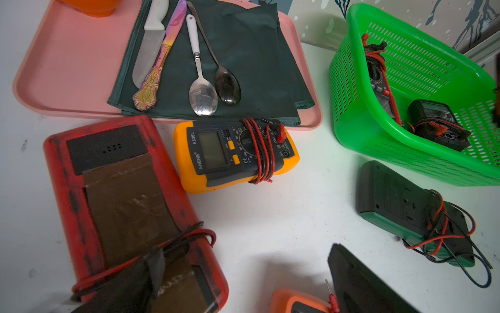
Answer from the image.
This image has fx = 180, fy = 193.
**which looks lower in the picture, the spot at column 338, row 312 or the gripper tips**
the spot at column 338, row 312

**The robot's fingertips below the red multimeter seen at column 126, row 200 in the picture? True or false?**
true

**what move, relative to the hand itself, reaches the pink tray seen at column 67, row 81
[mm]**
left 207, up 66, forward 152

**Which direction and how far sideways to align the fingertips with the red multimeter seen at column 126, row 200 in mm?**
left 98

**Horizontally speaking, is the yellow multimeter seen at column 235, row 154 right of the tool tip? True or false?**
false

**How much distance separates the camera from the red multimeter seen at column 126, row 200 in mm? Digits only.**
143

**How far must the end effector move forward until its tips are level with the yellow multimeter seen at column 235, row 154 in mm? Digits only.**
100

